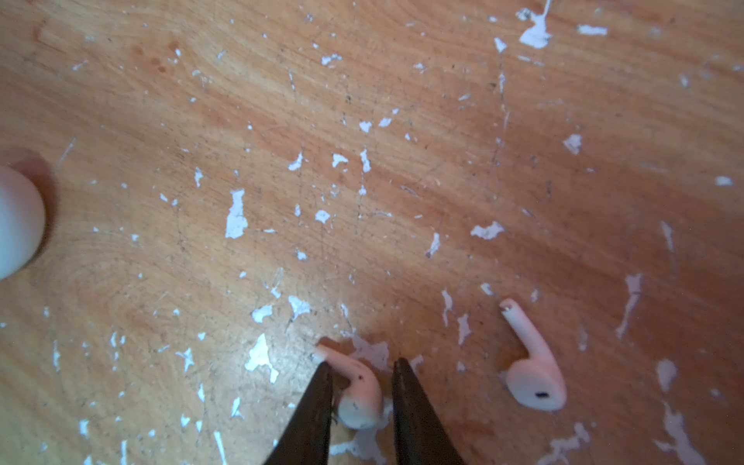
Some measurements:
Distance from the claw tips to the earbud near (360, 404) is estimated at 0.3 inches.
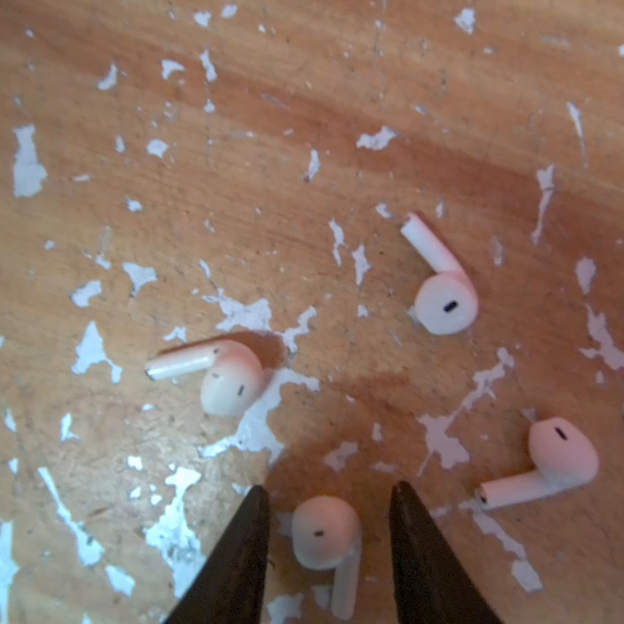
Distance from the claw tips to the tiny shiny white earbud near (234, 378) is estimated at 1.6 inches.
